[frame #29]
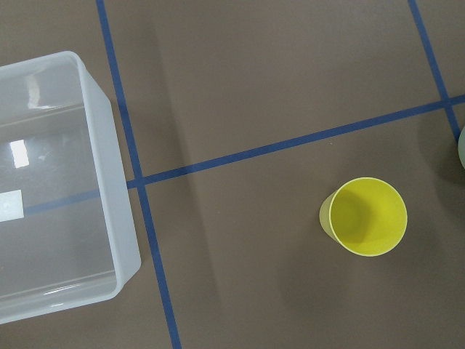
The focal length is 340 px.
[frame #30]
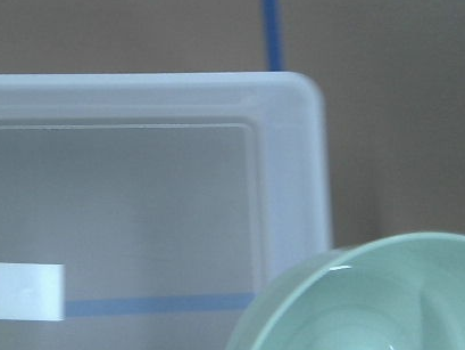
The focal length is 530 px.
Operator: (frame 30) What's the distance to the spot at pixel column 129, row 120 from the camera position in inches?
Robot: Maybe 12.7 inches.
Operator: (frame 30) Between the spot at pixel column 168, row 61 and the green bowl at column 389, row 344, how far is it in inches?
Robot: Looks like 8.0 inches.
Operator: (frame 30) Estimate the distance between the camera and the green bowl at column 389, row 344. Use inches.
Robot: Maybe 8.6 inches.
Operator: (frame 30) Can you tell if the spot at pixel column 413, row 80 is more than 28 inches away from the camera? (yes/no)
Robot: no
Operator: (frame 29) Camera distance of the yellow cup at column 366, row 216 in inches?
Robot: Around 15.7 inches.
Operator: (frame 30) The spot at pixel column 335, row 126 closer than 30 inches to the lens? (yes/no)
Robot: yes
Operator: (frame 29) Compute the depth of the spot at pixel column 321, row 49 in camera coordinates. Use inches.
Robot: Around 17.6 inches.
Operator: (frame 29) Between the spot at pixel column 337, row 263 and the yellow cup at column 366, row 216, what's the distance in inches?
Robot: The distance is about 2.7 inches.
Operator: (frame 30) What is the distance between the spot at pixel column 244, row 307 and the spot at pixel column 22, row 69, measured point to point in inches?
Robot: Looks like 8.0 inches.
